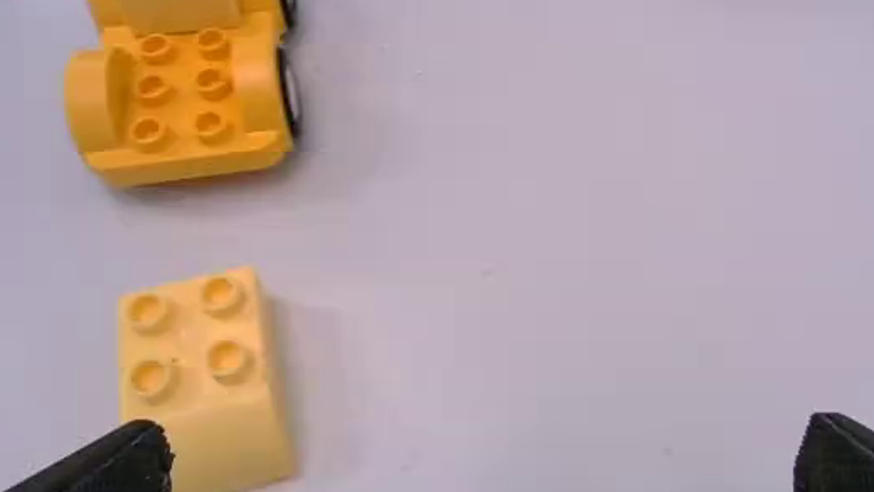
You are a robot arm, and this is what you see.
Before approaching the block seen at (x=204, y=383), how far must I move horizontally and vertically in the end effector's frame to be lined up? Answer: Left: 0.062 meters, down: 0.024 meters.
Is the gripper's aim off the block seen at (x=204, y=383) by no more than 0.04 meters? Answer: Nope.
